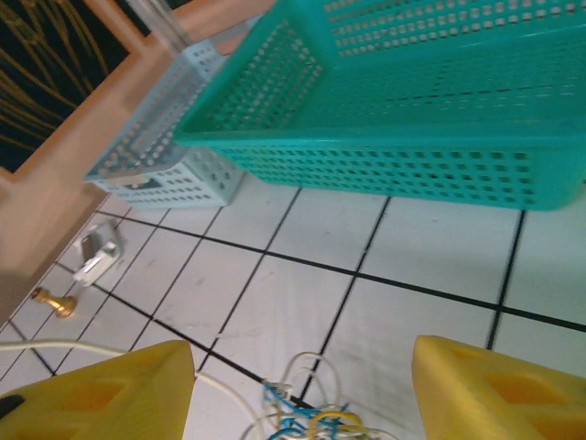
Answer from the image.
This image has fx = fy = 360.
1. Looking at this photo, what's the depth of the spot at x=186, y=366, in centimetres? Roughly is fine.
About 9 cm.
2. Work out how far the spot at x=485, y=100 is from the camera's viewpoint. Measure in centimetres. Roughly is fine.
About 31 cm.
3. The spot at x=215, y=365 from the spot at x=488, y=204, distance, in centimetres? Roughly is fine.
About 24 cm.
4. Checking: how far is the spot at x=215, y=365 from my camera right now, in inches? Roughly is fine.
About 12 in.
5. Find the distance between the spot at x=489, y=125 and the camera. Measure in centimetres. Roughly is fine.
About 16 cm.
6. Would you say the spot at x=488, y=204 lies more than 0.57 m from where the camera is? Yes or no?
No.
